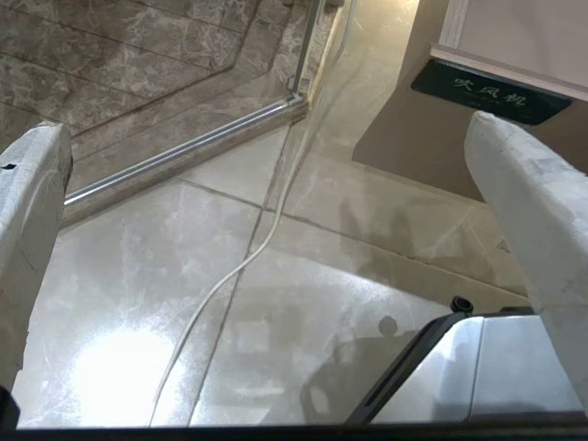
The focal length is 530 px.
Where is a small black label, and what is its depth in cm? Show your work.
Pixel: (492, 93)
Endpoints: (418, 73), (556, 114)
Size in the image = sqrt((556 - 418)**2 + (114 - 73)**2) = 144 px
True size ~ 9.2 cm
Depth = focal length * true size / size in the image = 530 * 9.2 / 144 = 33.9 cm
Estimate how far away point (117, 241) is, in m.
0.700
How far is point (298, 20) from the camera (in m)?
0.788
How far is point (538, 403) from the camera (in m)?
0.451
